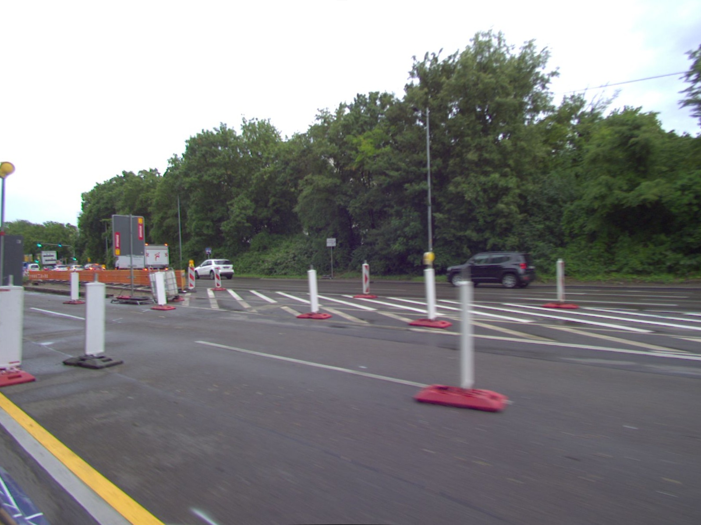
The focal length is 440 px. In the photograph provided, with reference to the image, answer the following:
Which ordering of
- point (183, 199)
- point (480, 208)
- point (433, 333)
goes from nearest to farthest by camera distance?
1. point (433, 333)
2. point (480, 208)
3. point (183, 199)

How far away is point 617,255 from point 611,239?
178cm

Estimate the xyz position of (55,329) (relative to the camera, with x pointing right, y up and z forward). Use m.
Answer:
(-7.52, -1.67, 11.06)

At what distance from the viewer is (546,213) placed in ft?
79.9

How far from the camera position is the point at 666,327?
27.8 ft

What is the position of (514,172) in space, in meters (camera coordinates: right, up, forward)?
(9.38, 5.00, 25.16)

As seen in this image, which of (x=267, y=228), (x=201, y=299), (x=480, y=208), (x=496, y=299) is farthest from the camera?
(x=267, y=228)

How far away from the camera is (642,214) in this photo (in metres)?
21.9

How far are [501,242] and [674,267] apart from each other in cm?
786

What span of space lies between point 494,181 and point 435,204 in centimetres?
549

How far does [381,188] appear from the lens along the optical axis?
96.1 feet

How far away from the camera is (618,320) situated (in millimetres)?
9440

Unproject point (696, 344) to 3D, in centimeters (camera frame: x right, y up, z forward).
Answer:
(555, -129, 708)

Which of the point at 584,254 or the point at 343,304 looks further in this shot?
the point at 584,254

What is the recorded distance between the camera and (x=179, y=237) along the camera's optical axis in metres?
60.7

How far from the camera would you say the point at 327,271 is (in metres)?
35.2

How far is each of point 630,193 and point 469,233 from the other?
7.80 metres

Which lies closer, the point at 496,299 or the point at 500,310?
the point at 500,310

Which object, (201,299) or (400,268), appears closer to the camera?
(201,299)

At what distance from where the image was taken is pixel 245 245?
48.3m

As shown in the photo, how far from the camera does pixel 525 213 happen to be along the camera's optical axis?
26435mm

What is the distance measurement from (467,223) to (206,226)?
31108 mm

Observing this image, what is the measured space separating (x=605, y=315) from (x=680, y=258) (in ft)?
41.1
